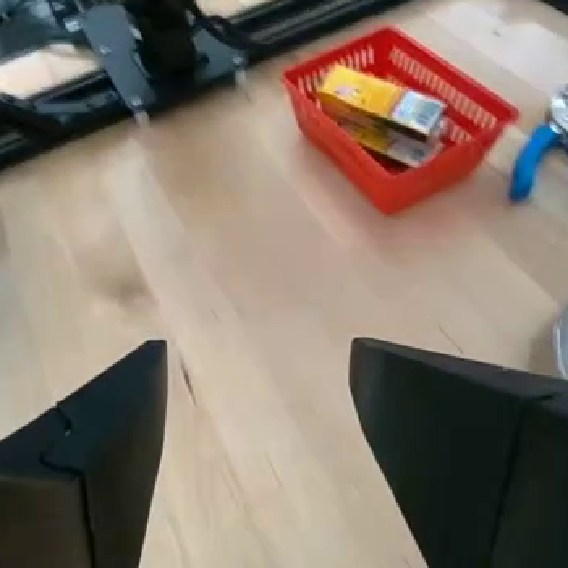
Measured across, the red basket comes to 0.153 m.
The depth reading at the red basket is 0.457 m.
